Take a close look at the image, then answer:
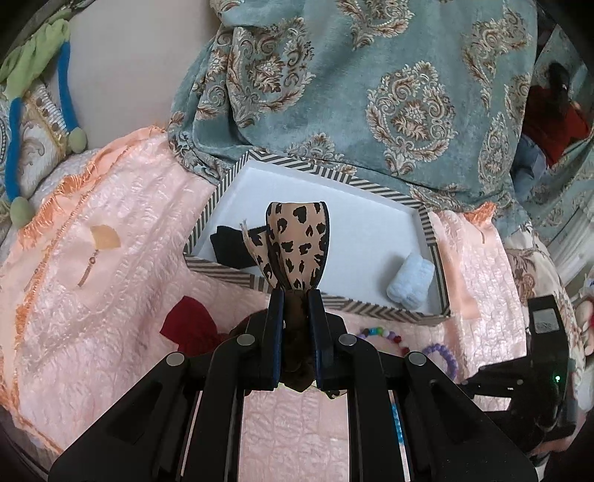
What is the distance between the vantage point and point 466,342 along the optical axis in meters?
0.24

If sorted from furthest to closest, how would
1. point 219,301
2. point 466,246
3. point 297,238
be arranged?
point 466,246 > point 219,301 > point 297,238

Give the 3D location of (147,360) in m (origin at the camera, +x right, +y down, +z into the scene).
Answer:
(-0.142, 0.114, 0.167)

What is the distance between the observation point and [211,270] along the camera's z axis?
232 mm

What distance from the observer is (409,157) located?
0.41m

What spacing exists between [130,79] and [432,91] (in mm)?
677

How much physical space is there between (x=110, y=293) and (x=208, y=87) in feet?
1.15

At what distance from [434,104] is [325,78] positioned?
242 millimetres

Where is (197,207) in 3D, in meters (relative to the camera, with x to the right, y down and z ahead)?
(-0.137, -0.050, 0.302)

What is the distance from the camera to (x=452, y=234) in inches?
15.29

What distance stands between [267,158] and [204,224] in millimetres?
172

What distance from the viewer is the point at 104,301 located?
0.628 feet

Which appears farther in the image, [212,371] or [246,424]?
[246,424]

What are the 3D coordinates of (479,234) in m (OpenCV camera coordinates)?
(0.442, -0.020, 0.415)

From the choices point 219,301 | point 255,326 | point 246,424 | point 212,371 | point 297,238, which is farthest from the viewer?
point 219,301

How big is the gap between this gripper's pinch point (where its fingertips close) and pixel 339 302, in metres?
0.12

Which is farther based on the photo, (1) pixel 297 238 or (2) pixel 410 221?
(2) pixel 410 221

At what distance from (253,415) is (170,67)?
60.5 cm

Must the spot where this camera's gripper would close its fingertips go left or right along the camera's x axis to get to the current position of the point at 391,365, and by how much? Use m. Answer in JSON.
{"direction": "right", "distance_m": 0.035}

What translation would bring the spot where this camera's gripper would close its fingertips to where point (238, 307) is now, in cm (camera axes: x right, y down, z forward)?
(-5.8, 3.4, 10.1)

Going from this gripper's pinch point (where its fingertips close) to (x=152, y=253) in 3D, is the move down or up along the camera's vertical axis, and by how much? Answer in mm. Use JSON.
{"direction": "up", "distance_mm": 23}

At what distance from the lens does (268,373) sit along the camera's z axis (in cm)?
6.6

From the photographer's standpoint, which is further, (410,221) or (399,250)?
(410,221)

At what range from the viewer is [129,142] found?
1.203 ft

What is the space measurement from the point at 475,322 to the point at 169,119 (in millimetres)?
629

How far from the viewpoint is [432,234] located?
1.062 feet

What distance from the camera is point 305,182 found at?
387 millimetres
